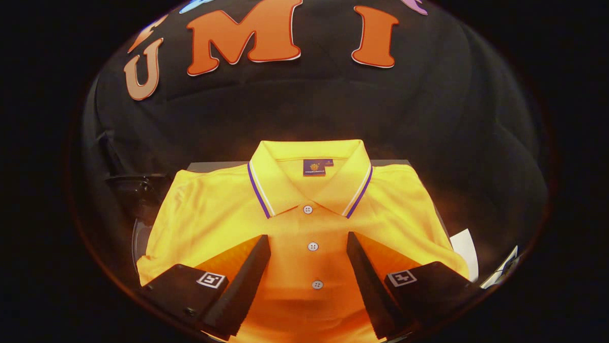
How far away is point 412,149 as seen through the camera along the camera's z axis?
2.122ft

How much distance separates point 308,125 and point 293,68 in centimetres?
23.7

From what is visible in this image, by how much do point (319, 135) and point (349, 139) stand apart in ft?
0.40

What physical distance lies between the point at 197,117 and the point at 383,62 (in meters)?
0.70

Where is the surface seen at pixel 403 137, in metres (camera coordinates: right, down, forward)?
(0.422, -0.168, 0.599)

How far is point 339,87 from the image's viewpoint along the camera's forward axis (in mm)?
449

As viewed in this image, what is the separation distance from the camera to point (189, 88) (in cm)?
39.1

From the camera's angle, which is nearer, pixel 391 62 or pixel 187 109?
pixel 391 62

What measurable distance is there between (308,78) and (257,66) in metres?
0.16

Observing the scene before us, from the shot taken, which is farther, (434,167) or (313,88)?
(434,167)

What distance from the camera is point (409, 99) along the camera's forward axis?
466mm

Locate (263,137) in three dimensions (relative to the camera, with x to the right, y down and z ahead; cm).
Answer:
(-15.7, -14.7, 59.2)

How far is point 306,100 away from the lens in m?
0.48

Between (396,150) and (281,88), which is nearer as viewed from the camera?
(281,88)

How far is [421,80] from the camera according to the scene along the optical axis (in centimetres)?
39.8

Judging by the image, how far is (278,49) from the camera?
0.33 meters

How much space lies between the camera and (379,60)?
0.36m
